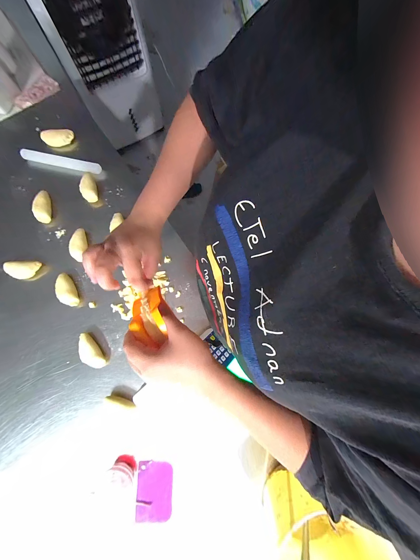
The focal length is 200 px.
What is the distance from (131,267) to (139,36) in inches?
58.78

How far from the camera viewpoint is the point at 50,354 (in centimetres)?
50.3

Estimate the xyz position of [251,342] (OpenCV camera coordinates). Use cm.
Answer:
(3.8, 5.7, 18.7)

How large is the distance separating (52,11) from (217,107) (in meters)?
1.231

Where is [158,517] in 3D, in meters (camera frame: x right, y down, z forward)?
(-0.112, 0.511, 0.438)

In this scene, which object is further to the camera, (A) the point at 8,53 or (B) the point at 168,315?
(A) the point at 8,53

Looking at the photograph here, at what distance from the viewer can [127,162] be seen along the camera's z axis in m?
1.597

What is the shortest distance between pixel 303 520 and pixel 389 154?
49.3 cm

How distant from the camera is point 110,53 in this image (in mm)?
1033

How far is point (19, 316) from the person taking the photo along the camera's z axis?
52.9cm

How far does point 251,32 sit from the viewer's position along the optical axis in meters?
0.210

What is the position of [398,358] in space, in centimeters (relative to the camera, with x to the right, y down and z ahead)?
(10.8, 4.5, 11.6)

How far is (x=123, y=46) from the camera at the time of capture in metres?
1.049

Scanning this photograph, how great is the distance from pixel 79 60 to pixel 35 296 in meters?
1.202

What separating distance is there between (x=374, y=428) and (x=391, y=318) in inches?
2.84

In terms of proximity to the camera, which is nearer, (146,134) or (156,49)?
(156,49)

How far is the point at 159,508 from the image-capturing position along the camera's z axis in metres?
0.442

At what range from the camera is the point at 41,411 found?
1.585 ft

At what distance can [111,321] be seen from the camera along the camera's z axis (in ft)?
1.685

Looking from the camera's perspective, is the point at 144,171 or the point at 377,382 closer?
the point at 377,382

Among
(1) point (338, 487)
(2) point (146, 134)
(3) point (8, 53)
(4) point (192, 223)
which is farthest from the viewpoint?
(2) point (146, 134)

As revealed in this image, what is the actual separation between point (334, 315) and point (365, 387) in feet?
0.152

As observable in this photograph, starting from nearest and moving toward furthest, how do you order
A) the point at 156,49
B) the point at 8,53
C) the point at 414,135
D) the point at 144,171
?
the point at 414,135 → the point at 8,53 → the point at 156,49 → the point at 144,171
